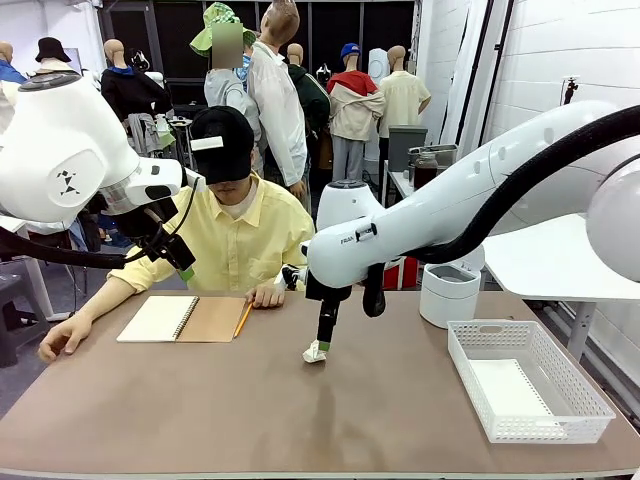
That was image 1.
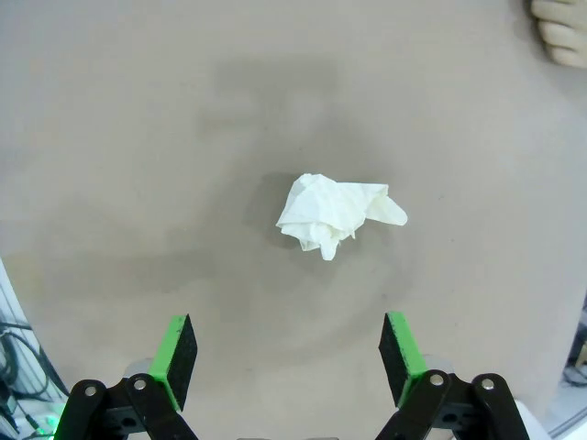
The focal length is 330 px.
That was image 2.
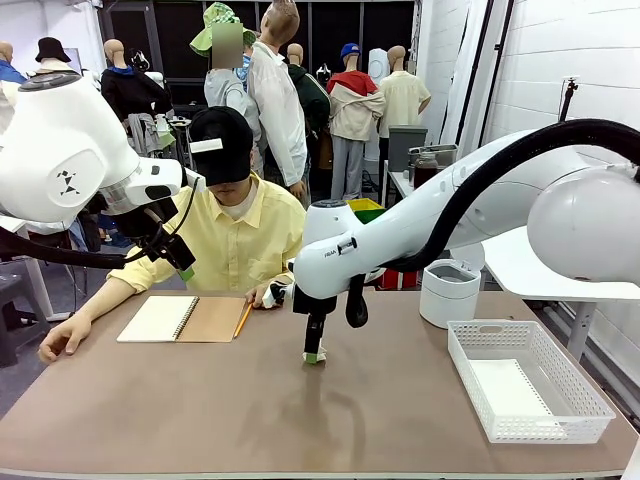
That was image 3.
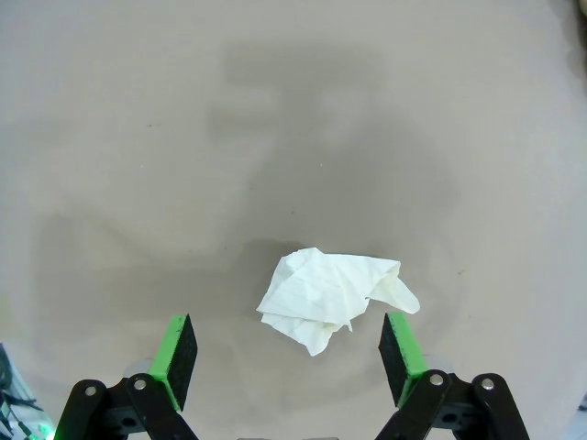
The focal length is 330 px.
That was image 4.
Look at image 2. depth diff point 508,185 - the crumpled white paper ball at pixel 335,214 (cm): 4.0
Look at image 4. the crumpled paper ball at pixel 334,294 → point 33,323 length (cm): 22.4
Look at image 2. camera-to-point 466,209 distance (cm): 23.7
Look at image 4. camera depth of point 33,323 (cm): 19.1
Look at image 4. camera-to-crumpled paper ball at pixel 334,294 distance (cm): 15.7
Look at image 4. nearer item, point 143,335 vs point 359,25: point 359,25
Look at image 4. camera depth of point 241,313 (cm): 19.0
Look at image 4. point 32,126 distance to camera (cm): 15.0
